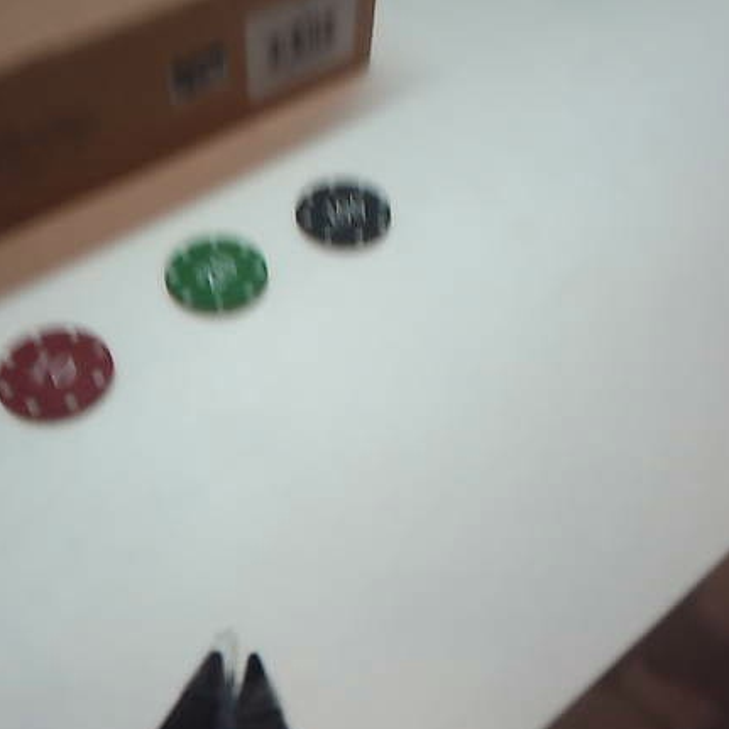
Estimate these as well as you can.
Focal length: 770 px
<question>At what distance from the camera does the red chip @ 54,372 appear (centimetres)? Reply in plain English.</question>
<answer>Looking through the camera, the red chip @ 54,372 is about 26.0 cm away.</answer>
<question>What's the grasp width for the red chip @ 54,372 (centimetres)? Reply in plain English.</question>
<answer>The physical width of the red chip @ 54,372 comes out to 3.9 cm.</answer>
